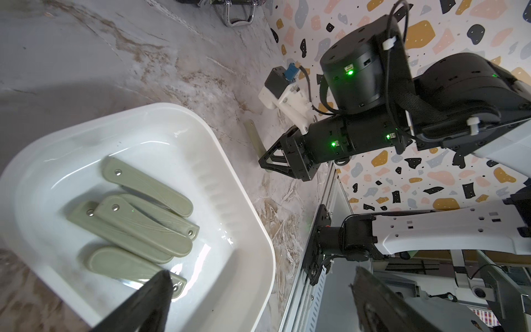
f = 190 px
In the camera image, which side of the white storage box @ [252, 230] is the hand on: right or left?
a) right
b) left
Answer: a
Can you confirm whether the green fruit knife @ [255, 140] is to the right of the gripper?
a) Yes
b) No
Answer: b
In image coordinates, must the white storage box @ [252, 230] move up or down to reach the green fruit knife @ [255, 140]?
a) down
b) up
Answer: b
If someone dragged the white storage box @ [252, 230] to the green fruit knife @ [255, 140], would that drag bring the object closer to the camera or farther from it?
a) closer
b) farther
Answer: b
